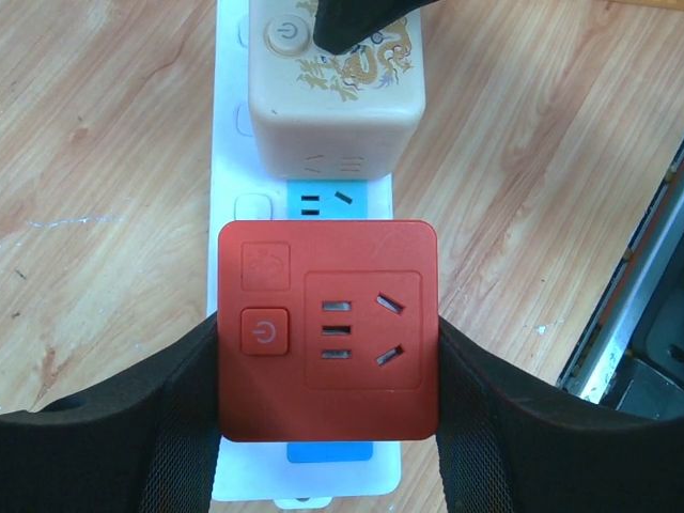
Query: Would the red plug near (330, 282) go between two walls 8.9 cm apart? Return a boolean.
Result: true
Query: For my depth test, please say which of the long white power strip near (258, 476) and the white square adapter near (337, 104) is the farther object.
Result: the long white power strip
